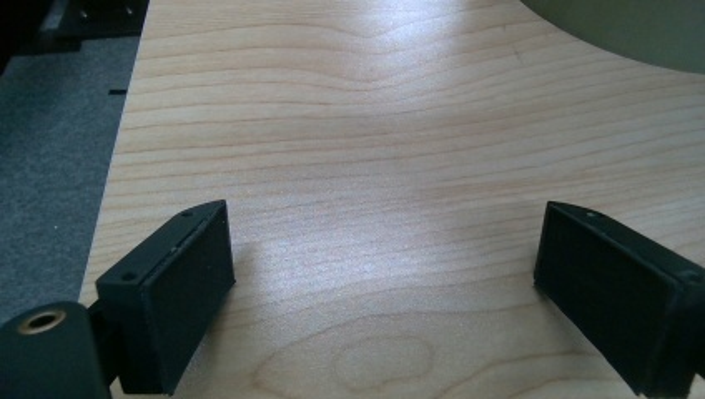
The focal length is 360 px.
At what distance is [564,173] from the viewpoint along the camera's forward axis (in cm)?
11.8

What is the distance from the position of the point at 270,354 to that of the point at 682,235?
126 millimetres

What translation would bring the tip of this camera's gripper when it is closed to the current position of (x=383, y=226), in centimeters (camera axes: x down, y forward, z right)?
(0.1, -0.3, 0.0)

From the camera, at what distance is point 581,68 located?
5.48 inches

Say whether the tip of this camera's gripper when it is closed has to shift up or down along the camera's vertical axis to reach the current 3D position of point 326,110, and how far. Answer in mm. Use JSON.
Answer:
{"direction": "up", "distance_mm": 40}

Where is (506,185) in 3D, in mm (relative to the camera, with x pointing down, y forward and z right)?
(-5, 116, 50)

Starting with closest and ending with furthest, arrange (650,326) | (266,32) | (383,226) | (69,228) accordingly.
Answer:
(650,326), (383,226), (266,32), (69,228)

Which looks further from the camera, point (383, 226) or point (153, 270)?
point (383, 226)

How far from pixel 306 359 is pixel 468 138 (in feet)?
0.29

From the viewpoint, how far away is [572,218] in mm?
77

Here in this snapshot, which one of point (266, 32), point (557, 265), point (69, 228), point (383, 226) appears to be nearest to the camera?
point (557, 265)

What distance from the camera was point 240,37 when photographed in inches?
5.84

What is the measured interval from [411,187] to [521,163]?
38 mm

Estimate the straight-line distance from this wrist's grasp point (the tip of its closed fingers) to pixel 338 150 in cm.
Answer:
2.9

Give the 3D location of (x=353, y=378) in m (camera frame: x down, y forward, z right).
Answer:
(0.046, 0.092, 0.000)

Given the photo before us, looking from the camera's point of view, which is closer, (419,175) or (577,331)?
(577,331)

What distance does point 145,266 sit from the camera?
0.203ft

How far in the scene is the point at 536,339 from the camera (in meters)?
0.10

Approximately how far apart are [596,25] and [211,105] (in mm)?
151

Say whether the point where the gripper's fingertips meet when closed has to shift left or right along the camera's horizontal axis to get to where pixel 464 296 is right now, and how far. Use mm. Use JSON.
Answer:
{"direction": "right", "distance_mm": 22}

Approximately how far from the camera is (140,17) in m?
1.17

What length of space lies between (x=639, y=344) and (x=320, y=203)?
0.08 m

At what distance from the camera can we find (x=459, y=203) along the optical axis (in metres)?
0.11

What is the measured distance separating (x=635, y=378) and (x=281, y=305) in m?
0.08

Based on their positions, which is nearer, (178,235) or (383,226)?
(178,235)

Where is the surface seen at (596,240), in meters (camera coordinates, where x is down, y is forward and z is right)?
(0.008, 0.071, 0.048)

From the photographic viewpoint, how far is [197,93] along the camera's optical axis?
0.13m
